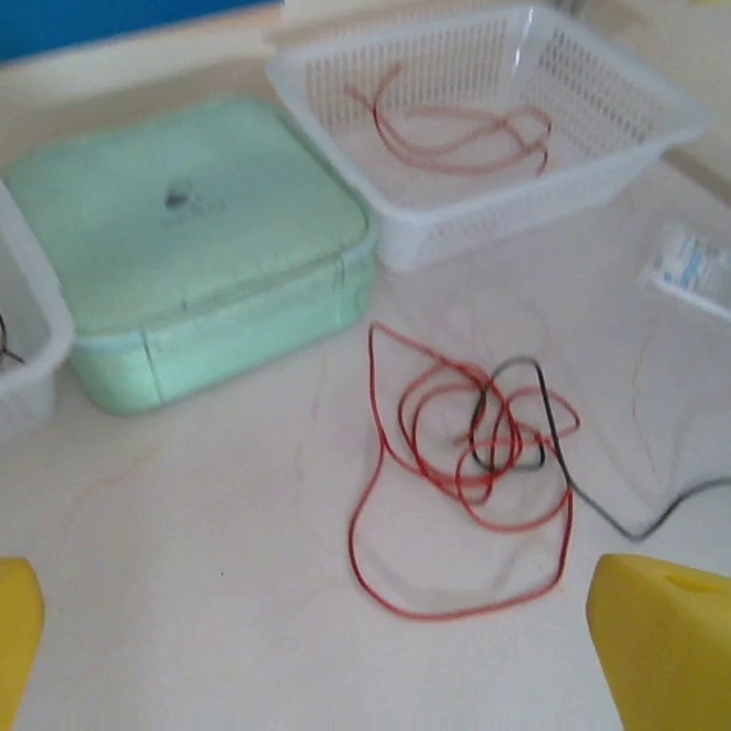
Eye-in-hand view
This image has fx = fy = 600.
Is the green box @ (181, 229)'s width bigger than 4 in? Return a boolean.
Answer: true
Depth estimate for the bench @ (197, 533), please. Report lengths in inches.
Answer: about 16.0 in
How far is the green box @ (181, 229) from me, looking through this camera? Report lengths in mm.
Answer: about 448 mm
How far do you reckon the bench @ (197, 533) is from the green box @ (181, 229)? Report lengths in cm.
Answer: about 22.1 cm
